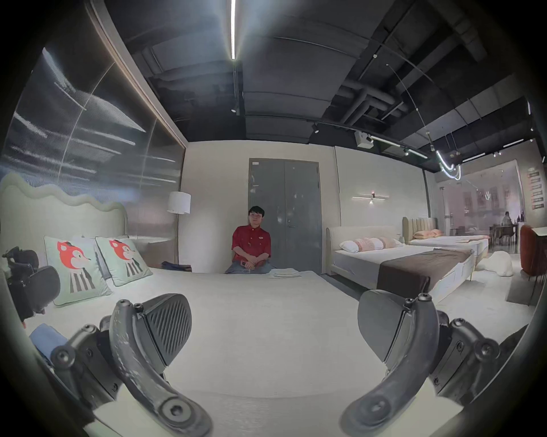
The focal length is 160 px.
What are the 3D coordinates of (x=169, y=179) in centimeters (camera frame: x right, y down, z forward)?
(-182.0, -68.6, 241.5)

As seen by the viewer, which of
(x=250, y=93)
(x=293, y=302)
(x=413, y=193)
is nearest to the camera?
(x=293, y=302)

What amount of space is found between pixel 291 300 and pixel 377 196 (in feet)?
11.584

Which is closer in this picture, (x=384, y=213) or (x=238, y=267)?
(x=238, y=267)

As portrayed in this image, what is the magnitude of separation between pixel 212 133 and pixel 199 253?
2.509m

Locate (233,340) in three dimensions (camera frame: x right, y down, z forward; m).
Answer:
(-0.137, 0.424, 0.450)

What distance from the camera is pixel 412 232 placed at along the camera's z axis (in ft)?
10.539

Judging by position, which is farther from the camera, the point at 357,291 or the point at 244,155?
the point at 244,155

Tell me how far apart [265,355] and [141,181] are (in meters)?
2.302

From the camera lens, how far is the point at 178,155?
268.5 centimetres

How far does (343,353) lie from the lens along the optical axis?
1.168 ft

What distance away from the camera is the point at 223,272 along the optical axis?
276.5 centimetres

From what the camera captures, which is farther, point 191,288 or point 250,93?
point 250,93

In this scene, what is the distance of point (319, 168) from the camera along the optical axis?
322.9cm

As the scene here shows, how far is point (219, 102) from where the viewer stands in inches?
113.32

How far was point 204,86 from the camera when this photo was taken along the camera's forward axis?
2307 mm

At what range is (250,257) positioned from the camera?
1720 millimetres

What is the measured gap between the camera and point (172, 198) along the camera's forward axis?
207.1cm

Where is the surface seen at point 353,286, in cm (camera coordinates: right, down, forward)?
(125.4, 105.5, 217.7)

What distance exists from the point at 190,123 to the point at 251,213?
9.656ft

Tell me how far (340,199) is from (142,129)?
144.36 inches

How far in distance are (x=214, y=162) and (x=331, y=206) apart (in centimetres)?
253.5

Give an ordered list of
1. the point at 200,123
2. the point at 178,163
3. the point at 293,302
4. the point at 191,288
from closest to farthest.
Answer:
the point at 293,302
the point at 191,288
the point at 178,163
the point at 200,123
